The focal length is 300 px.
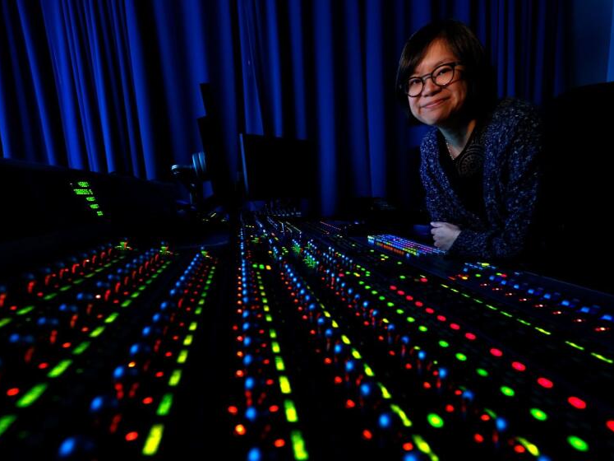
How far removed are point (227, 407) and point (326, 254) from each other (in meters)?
0.45

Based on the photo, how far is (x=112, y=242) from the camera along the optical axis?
651 millimetres

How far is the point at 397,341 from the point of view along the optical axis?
1.08ft

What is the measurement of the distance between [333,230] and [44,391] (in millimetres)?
965

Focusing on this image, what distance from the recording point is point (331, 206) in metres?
2.23

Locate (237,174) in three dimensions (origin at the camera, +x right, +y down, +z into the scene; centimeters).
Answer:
(-51, -42, 217)

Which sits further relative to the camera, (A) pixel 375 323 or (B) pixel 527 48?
(B) pixel 527 48

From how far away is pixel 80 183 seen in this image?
668mm

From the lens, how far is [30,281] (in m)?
0.37

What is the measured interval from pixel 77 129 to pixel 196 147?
0.83m

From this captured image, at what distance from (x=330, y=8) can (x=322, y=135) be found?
880 mm

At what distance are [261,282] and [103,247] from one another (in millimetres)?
332

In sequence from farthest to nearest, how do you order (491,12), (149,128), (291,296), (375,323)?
(491,12) > (149,128) > (291,296) > (375,323)

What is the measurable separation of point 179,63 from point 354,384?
2.42 m

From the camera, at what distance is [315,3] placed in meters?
2.14

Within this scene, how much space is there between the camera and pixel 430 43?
41.5 inches

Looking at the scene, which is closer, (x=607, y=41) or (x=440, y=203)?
(x=440, y=203)

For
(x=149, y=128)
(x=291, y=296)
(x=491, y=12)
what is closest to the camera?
(x=291, y=296)

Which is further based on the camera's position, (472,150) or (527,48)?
(527,48)

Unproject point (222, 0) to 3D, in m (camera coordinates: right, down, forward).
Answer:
(-0.58, -1.59, 2.03)

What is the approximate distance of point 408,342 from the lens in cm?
31

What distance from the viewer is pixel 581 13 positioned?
2548mm

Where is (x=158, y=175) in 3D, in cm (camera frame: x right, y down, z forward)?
(-104, -38, 203)
